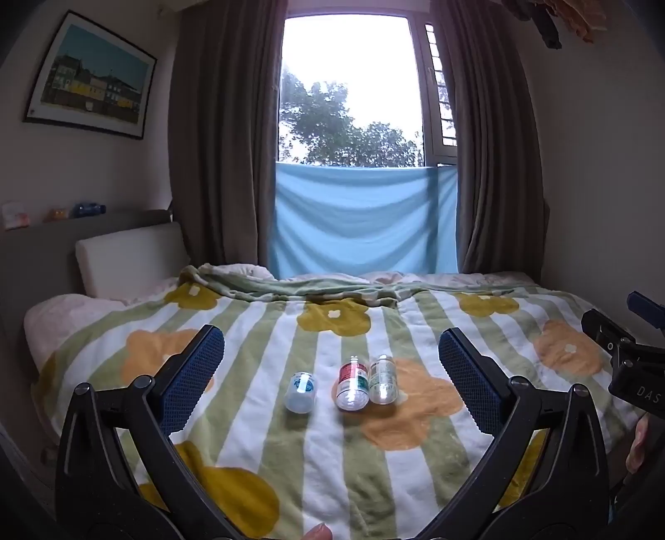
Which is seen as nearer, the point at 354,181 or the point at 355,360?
the point at 355,360

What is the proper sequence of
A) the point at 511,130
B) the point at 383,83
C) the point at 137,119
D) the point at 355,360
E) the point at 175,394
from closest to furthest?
the point at 175,394 → the point at 355,360 → the point at 137,119 → the point at 511,130 → the point at 383,83

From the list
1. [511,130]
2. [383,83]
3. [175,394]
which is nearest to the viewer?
[175,394]

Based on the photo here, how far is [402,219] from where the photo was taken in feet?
4.502

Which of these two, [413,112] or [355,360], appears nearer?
[355,360]

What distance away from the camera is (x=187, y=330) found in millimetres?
624

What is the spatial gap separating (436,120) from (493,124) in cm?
35.0

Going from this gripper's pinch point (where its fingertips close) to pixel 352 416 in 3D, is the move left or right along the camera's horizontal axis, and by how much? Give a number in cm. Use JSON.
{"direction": "right", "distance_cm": 3.8}

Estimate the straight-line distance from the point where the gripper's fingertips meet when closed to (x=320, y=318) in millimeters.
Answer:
715

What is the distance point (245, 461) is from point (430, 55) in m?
1.976

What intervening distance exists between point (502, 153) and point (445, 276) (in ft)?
2.459

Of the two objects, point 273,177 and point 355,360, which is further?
point 273,177

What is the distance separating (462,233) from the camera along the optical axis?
1253 millimetres

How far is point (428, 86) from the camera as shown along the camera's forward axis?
1218 millimetres

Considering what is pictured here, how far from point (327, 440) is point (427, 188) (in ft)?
4.324

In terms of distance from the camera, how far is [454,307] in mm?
791

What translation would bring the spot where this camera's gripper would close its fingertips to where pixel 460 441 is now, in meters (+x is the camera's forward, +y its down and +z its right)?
(0.187, 0.291, 0.223)

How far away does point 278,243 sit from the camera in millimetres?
1407

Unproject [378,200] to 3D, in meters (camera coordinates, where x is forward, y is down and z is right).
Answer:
(1.355, -0.301, 0.249)

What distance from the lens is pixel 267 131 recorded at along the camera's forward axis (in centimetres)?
112.3

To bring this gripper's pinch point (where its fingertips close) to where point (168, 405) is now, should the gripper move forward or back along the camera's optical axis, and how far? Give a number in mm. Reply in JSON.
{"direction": "back", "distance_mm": 67}

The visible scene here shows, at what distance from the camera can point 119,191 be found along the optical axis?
2.749 feet

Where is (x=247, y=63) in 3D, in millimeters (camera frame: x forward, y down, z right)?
(996, -995, -442)

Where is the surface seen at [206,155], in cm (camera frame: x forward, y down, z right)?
(112.6, -50.8, -64.6)

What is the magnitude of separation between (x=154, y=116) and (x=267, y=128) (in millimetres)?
672

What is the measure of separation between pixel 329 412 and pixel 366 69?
1652mm

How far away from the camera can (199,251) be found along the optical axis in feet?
3.987
